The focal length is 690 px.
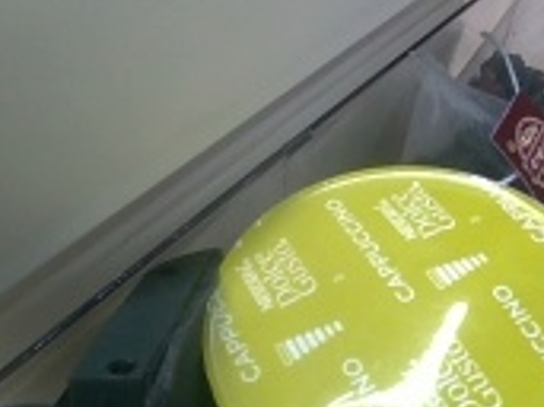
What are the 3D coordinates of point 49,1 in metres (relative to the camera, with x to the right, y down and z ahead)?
(-0.022, -0.020, 0.073)

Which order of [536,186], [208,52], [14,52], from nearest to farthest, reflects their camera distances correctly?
[14,52] → [208,52] → [536,186]

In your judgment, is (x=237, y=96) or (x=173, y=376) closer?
(x=173, y=376)

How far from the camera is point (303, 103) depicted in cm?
12.3

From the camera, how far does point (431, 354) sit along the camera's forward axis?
7.4 cm

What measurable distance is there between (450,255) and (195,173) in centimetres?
3.4

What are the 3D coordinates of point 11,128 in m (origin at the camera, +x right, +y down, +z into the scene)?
(-0.027, -0.008, 0.075)

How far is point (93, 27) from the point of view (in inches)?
3.08

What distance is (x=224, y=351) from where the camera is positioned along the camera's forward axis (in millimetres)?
79

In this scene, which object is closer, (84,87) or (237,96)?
(84,87)

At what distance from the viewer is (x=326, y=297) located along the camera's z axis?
80 millimetres

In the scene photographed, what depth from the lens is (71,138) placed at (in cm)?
8.1

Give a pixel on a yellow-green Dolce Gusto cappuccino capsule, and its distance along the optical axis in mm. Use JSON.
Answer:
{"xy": [415, 338], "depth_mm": 75}

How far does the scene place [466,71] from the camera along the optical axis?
16.0cm

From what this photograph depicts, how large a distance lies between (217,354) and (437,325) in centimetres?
2.5

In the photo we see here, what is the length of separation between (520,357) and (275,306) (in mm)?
28

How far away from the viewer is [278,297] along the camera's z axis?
82 millimetres
